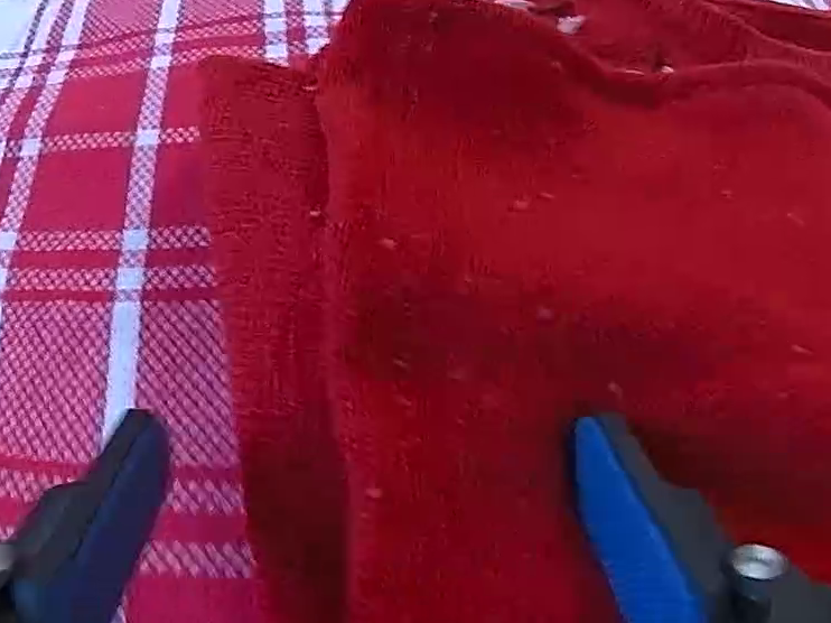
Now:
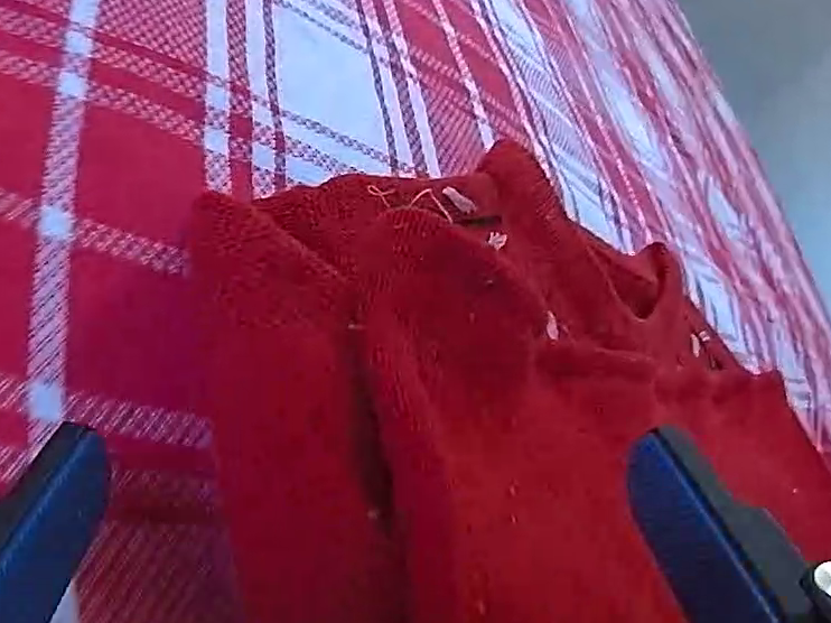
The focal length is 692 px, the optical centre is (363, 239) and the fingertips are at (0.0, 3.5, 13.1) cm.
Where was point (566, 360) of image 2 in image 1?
[646, 85]
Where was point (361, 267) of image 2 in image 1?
[323, 54]
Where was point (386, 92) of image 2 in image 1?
out of view
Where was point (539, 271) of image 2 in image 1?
[637, 35]
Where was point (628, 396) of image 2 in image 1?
[759, 105]
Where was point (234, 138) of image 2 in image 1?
[291, 43]
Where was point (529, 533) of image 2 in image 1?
[570, 225]
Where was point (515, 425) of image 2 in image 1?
[554, 142]
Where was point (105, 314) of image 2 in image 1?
[180, 176]
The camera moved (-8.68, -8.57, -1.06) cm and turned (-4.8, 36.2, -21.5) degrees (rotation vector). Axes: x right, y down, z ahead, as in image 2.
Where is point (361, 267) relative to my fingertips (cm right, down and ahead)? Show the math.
Match in image 1: (323, 54)
Lens distortion: small
With the camera's turn undone = (323, 54) rotated by (4.8, -36.2, 21.5) degrees = (-84, -165)
Parallax in x = -84 - 361 = -445 px
Pixels from centre = -84 - 363 = -447 px
Depth = (focal length * move right - pixels from centre * move ahead) / parallax = (692 * (-8.68) - (-447) * (-1.06)) / (-445) = (-6006.56 - 473.82) / (-445) = -6480.38 / (-445) = 14.6 cm
Right of the camera = (x - centre x) * depth / focal length = (361 - 363) * 14.6 / 692 = 0.0 cm
Down from the camera = (y - centre y) * depth / focal length = (267 - 239) * 14.6 / 692 = 0.6 cm
Offset = (right, down, depth) - fingertips = (0.0, 0.6, 14.6) - (0.0, 3.5, 13.1) = (0.0, -2.9, 1.5) cm
Between the fingers? no
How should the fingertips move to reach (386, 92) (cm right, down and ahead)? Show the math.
Match in image 1: out of view, so can't triangulate
Estimated depth ≈ 24.1 cm
Right of the camera = (x - centre x) * depth / focal length = (386 - 363) * 24.1 / 692 = 0.8 cm
Down from the camera = (y - centre y) * depth / focal length = (92 - 239) * 24.1 / 692 = -5.1 cm
Offset = (right, down, depth) - fingertips = (0.8, -5.1, 24.1) - (0.0, 3.5, 13.1) = (0.8, -8.6, 11.0) cm
Between the fingers? no
